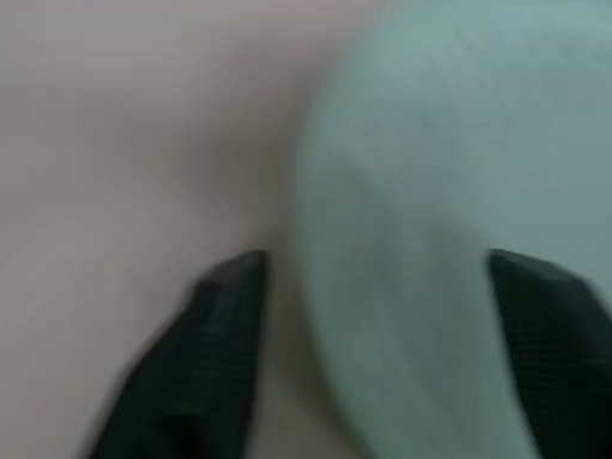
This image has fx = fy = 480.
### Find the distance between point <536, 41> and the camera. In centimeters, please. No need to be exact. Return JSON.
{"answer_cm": 16}

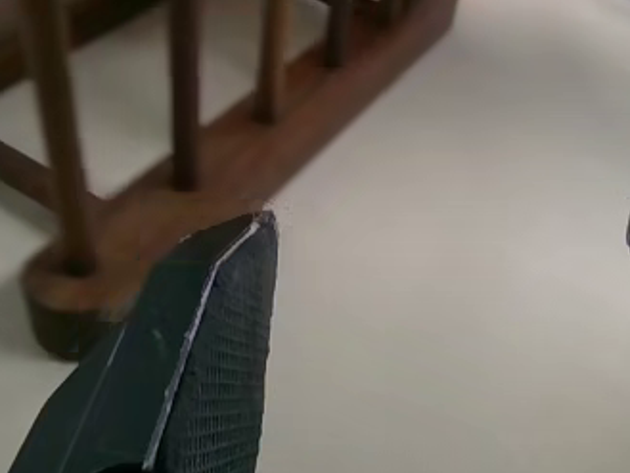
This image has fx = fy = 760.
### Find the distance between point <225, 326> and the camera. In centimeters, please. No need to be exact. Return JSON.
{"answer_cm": 8}

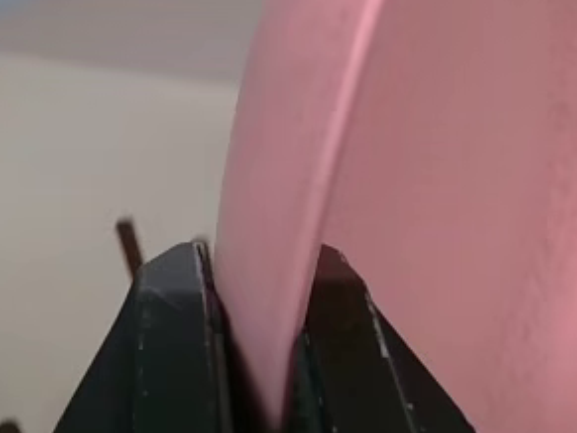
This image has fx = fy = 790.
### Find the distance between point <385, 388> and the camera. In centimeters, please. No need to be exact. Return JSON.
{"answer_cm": 7}

